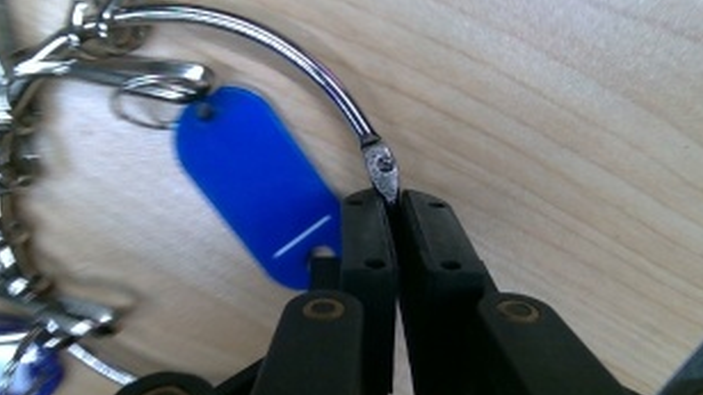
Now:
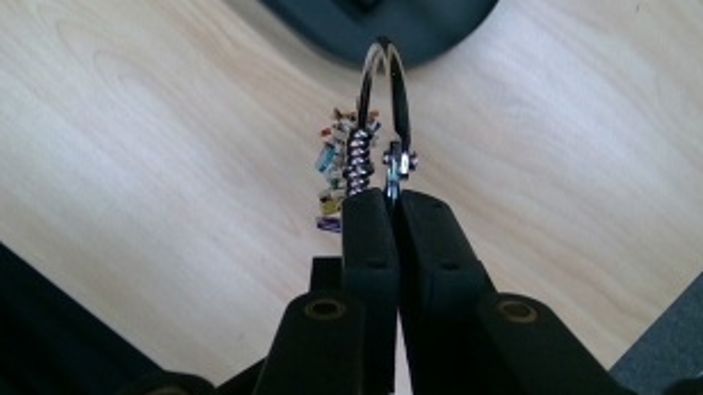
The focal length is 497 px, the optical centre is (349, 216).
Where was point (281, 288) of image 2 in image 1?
out of view
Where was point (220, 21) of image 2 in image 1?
out of view
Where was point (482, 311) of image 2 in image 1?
on the gripper
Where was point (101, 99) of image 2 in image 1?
out of view
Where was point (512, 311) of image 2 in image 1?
on the gripper
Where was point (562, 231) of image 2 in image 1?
out of view
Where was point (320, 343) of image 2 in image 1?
on the gripper
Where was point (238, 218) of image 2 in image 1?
out of view
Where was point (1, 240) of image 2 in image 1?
out of view
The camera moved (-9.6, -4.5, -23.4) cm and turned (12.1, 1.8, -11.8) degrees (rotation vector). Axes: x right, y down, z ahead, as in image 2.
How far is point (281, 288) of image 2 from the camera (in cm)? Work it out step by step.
Same point in image 1: out of view, so can't triangulate
Depth by eye ~ 33.6 cm
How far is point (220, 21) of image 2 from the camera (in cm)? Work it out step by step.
Same point in image 1: out of view, so can't triangulate
Depth by eye ~ 31.0 cm
